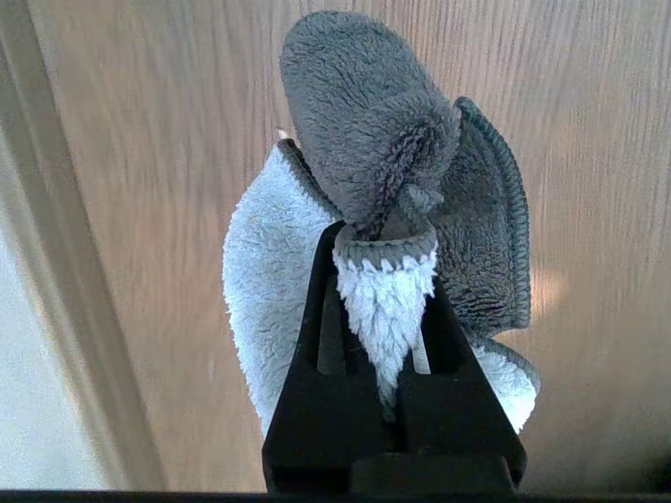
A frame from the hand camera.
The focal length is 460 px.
Q1. what is distance between the spot at column 121, row 78 and the spot at column 558, row 29
In cm, please.
A1. Straight line: 30.0 cm.

Q2. Measure how far the spot at column 597, row 474 and the spot at column 205, row 394 are from each other. In cm, please.
A2. About 44.0 cm, straight-line.

Q3. Guess how far the spot at column 50, row 409 is from the lens. In cm, please.
A3. The spot at column 50, row 409 sits about 38.2 cm away.

Q4. Range to the spot at column 205, row 394? In cm, please.
A4. 48.6 cm, roughly.

Q5. depth of the spot at column 117, row 188
In cm, please.
A5. I'd estimate 37.1 cm.

Q6. The spot at column 38, row 473 is how far from the spot at column 50, row 409? In cm, please.
A6. I'd say 5.3 cm.

